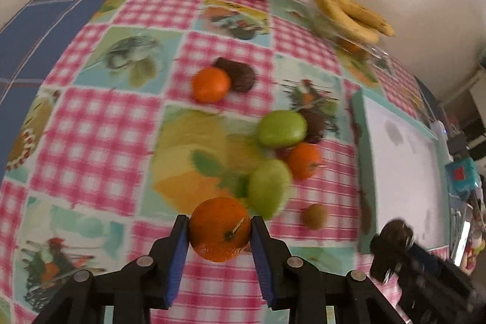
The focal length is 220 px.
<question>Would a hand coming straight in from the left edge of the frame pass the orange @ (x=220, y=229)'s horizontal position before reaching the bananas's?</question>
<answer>yes</answer>
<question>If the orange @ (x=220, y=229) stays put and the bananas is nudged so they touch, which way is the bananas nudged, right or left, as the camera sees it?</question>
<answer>left</answer>
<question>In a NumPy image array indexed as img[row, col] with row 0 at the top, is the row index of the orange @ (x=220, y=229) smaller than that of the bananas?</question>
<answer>no</answer>
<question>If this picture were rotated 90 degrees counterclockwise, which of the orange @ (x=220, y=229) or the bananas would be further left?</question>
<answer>the bananas</answer>
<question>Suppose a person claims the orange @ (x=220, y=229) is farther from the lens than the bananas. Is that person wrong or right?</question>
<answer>wrong</answer>
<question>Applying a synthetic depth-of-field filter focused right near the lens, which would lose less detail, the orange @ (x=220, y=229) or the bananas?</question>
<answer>the orange</answer>
